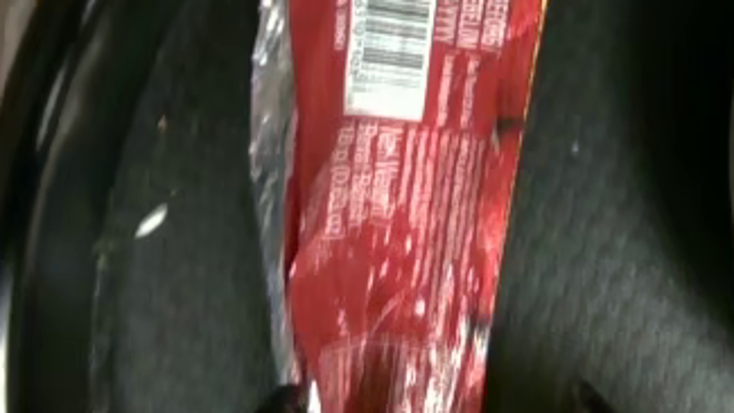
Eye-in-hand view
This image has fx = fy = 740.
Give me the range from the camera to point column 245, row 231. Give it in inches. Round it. 6
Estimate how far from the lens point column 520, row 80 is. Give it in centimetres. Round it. 14
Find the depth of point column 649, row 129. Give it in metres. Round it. 0.15
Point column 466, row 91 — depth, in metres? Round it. 0.14
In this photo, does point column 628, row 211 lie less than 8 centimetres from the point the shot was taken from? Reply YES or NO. NO
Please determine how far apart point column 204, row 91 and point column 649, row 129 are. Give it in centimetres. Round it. 9
